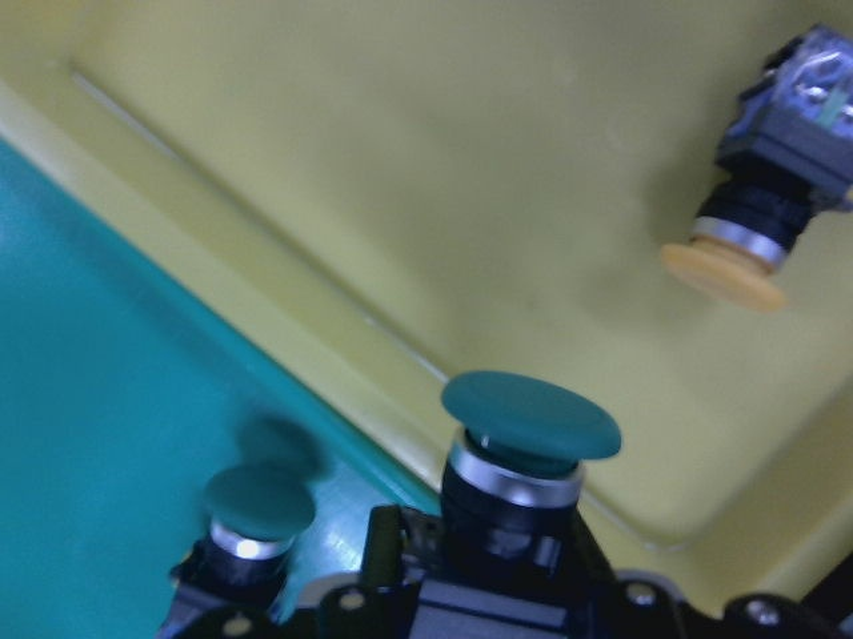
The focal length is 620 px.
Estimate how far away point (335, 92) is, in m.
0.211
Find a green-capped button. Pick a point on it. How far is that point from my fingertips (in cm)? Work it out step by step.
Where the fingertips would meet: pixel (475, 544), depth ~ 16.0 cm
Green-capped button: pixel (531, 425), depth ~ 13.3 cm
Ahead = object depth - fingertip depth = 13.3 - 16.0 = -2.7 cm
Right of the fingertips ~ 1.0 cm
Down from the fingertips ~ -3.5 cm
Distance = sqrt(ahead**2 + right**2 + down**2) = sqrt((-2.7)**2 + 1.0**2 + (-3.5)**2) = 4.5 cm
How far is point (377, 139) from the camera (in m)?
0.212
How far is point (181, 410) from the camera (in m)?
0.232
